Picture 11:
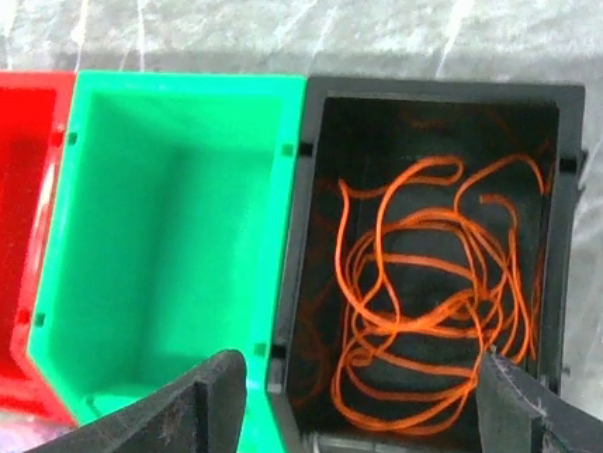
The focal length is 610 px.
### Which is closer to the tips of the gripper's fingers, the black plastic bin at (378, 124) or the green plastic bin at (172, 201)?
The black plastic bin.

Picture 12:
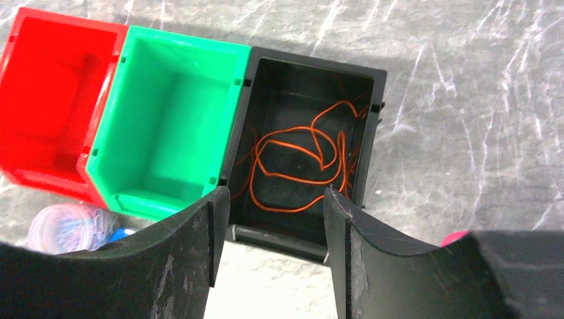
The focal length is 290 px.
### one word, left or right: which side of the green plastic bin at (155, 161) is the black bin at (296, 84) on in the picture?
Right.

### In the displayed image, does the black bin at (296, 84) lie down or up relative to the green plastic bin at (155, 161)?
Up.

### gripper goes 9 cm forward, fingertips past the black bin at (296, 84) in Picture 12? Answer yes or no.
No.

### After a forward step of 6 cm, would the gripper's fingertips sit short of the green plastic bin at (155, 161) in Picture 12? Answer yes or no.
Yes.

